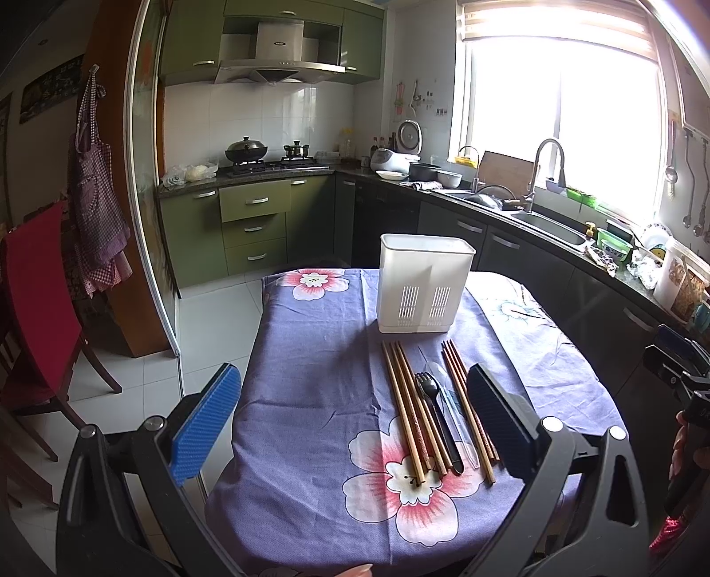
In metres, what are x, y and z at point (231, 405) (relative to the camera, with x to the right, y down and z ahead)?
(-0.050, 0.047, 0.097)

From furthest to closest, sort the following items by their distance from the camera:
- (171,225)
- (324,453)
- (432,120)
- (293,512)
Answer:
(432,120), (171,225), (324,453), (293,512)

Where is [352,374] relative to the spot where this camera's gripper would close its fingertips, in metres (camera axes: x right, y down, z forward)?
(0.000, 0.086, 0.252)

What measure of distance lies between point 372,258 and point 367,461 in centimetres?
160.8

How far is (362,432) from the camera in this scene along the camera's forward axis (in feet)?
0.98

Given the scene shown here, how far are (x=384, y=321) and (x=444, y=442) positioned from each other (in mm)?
223

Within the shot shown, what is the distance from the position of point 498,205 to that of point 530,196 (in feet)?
0.62

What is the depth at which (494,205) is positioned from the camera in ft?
3.95

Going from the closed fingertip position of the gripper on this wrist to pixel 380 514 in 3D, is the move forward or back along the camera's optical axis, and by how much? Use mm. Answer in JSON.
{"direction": "forward", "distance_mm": 78}

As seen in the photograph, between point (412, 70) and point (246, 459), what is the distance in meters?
2.44

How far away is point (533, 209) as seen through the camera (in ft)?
4.04

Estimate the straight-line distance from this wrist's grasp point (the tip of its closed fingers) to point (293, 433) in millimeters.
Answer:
224

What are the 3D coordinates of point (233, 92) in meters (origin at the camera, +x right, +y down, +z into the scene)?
(-0.967, -1.610, 1.619)

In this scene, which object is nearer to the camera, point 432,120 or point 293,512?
point 293,512

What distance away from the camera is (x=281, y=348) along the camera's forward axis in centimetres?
42.0

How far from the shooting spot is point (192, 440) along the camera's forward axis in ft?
0.22

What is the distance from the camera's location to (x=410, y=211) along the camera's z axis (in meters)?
1.37

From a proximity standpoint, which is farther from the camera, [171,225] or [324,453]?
[171,225]

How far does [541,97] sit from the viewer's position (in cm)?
102.4

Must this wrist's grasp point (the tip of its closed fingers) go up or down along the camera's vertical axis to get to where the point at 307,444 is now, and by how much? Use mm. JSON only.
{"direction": "down", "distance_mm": 145}

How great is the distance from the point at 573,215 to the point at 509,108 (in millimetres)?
823

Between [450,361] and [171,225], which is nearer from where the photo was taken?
[450,361]

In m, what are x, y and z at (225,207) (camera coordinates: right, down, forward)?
(-0.793, -0.521, 1.521)

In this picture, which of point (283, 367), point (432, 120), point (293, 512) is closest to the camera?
point (293, 512)

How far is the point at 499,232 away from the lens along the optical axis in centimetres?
95.1

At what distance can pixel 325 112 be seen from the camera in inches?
83.73

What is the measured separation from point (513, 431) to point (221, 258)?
199.1 cm
